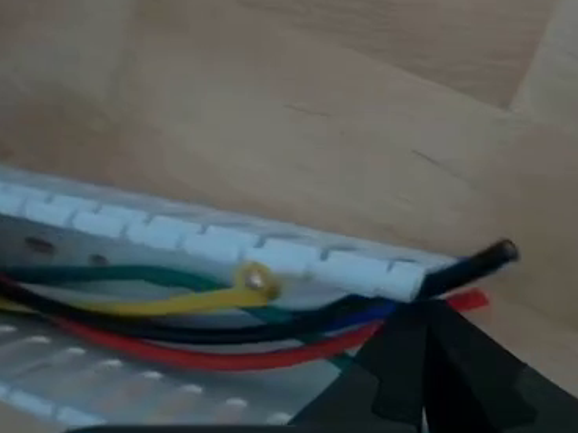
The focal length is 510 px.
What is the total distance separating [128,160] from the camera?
0.183 metres

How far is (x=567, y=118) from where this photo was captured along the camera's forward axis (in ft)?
0.385

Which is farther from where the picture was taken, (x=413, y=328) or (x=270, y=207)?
(x=270, y=207)

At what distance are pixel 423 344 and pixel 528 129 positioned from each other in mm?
73

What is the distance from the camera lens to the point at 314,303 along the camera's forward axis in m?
0.143

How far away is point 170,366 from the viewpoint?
0.504 feet

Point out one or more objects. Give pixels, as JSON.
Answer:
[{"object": "cables", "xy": [151, 312]}]

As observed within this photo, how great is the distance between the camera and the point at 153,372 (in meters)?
0.153

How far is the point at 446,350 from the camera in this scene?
7.6 cm

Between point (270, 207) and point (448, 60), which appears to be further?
point (270, 207)

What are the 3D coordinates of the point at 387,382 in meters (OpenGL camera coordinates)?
(0.013, -0.022, -0.066)

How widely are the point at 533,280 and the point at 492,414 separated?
0.251 feet

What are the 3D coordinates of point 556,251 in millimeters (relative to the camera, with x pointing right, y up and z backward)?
(68, -9, -120)

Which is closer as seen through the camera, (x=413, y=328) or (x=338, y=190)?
(x=413, y=328)

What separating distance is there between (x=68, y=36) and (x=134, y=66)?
0.031 metres

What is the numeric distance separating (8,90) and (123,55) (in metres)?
0.056

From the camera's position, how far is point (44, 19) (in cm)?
19.8

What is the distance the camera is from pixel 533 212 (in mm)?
122
